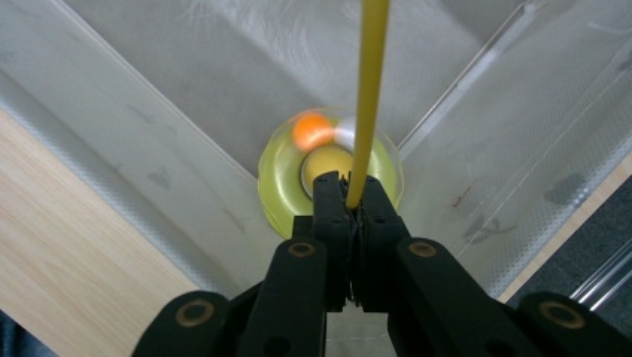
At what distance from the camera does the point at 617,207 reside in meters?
0.912

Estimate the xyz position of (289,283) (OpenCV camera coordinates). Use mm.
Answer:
(-5, 20, 63)

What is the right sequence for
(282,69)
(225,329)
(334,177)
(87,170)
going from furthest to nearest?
(282,69) > (334,177) > (87,170) > (225,329)

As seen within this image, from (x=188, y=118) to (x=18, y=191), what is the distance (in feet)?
0.574

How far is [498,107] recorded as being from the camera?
0.188 meters

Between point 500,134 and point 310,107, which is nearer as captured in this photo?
point 500,134

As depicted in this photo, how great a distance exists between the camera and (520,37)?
25.5 cm

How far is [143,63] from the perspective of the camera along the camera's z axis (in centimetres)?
27.8

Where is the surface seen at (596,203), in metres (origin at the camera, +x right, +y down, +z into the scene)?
(0.255, 0.021, 0.289)

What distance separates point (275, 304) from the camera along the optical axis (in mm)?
57

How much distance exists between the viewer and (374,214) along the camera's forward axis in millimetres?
85

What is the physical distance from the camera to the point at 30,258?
300 mm

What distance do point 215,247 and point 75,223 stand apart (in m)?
0.255

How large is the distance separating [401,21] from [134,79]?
23.2 cm

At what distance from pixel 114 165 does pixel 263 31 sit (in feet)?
0.660

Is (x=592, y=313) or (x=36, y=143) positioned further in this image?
(x=36, y=143)

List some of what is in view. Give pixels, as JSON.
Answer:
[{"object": "yellow ring toy", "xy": [322, 161]}]

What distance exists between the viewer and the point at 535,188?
0.360 feet
